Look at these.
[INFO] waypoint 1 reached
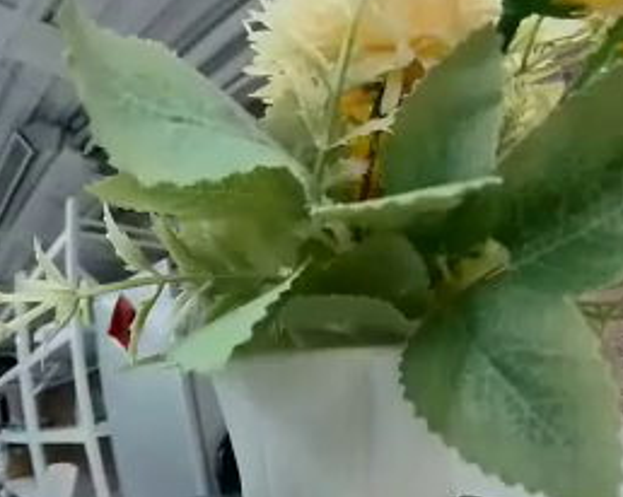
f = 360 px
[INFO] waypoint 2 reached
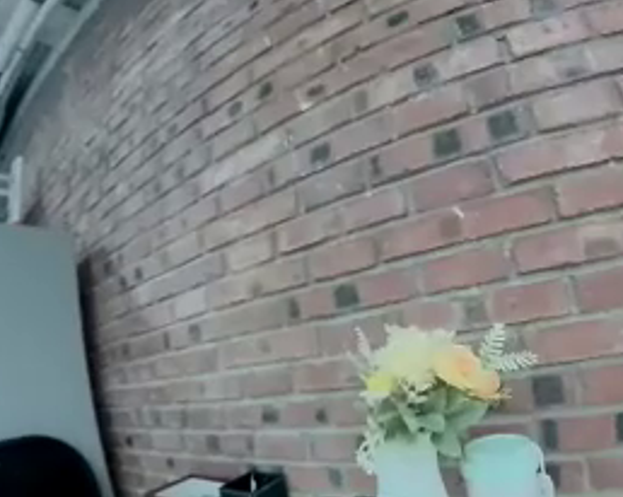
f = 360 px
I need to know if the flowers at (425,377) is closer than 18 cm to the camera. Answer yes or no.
No
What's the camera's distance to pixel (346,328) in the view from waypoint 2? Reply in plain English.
Close to 54 cm.
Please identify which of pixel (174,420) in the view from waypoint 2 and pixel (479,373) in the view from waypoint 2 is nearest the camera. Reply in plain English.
Pixel (479,373) in the view from waypoint 2 is closer to the camera.
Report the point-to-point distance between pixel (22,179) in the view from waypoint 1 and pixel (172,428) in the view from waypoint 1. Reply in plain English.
Estimated: 212 cm.
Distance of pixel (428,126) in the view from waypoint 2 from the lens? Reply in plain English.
51 cm.
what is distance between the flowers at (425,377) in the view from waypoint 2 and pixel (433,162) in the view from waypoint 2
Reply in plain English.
approx 32 cm
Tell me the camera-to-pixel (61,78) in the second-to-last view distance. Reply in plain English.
187 cm.
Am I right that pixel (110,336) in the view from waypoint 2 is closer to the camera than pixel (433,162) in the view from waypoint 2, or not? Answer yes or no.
No
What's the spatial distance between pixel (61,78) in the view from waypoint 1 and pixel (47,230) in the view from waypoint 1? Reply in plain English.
127 cm
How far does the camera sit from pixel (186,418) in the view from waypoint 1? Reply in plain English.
Approximately 96 cm.
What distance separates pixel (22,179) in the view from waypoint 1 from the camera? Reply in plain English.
212 cm or so.
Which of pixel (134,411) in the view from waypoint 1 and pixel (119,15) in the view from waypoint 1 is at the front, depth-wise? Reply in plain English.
I'd say pixel (134,411) in the view from waypoint 1.
